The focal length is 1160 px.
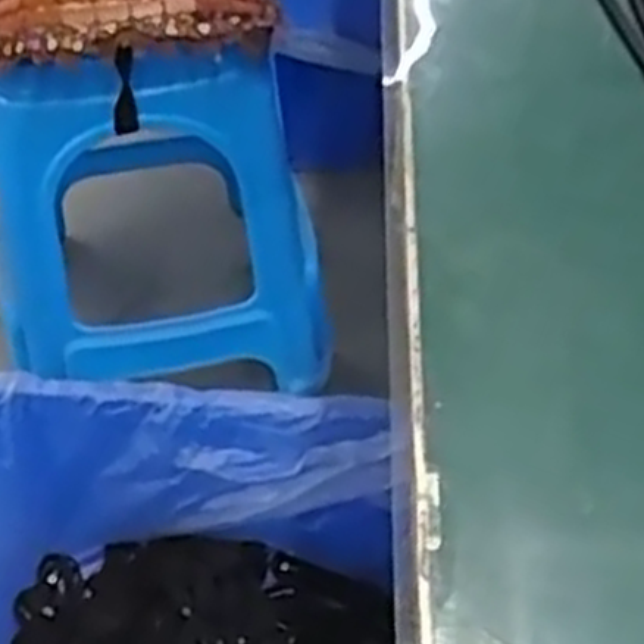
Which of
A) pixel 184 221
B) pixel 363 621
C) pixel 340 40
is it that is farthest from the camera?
pixel 184 221

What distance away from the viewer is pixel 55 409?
1.044 m

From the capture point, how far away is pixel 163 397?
1026mm

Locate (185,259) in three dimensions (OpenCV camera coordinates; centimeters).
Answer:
(-17.0, -7.8, 145.8)

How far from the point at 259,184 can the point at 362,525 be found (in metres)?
0.361

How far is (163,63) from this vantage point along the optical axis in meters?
1.012

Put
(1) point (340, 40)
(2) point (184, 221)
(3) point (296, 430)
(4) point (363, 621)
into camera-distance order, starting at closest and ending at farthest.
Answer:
(3) point (296, 430)
(4) point (363, 621)
(1) point (340, 40)
(2) point (184, 221)

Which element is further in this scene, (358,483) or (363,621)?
(363,621)

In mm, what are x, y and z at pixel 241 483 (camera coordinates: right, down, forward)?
(-72, 145, 1044)

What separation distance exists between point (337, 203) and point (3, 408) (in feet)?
1.973

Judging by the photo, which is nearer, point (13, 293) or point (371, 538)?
point (371, 538)

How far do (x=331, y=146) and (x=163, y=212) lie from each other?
0.732 feet

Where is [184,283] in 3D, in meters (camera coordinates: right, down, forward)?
(-0.173, -0.049, 1.465)

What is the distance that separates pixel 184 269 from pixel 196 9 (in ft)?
1.646

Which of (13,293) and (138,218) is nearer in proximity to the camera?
(13,293)

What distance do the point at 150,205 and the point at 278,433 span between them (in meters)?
0.524

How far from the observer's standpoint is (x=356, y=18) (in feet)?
4.052

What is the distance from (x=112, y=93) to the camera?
3.393ft

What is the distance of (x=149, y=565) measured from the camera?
1.095 m

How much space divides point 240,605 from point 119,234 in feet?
1.873

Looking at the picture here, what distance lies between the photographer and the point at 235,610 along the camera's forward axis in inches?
42.69

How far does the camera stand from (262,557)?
1144mm

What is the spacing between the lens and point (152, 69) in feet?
3.341
